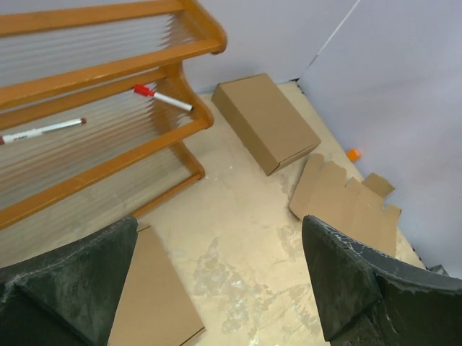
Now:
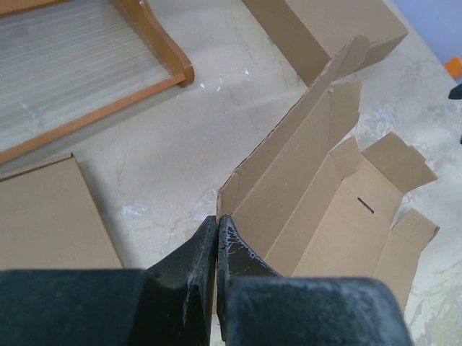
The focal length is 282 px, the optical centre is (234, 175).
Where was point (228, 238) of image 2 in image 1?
on the gripper
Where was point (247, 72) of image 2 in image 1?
[231, 167]
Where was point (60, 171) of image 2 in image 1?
[146, 233]
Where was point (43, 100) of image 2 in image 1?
[124, 191]
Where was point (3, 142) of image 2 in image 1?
[107, 217]
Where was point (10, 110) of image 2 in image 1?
[108, 198]
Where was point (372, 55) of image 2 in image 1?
[302, 154]
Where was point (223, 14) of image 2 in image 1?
[215, 130]
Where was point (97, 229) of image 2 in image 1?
[167, 263]
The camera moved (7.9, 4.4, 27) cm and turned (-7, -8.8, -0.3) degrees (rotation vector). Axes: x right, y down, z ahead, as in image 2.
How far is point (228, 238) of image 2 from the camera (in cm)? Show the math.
Same point in image 1: it moves with the camera, so can't triangulate
Depth by eye ≈ 10.7 cm
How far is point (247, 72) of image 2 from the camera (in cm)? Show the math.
Same point in image 1: (231, 167)
Lens distortion: small
Corrected for the turn = (231, 167) rotated by (7, 8.8, 0.3) degrees = (275, 132)
Disparity in y = 132 − 72 = 60 px
Pixels from centre = 132 − 175 = -43 px
Depth = (focal length × move down − pixels from centre × move ahead) / disparity = (282 × 4.4 − (-43) × 27) / 60 = (1240.8 − (-1161)) / 60 = 2401.8 / 60 = 40.0 cm
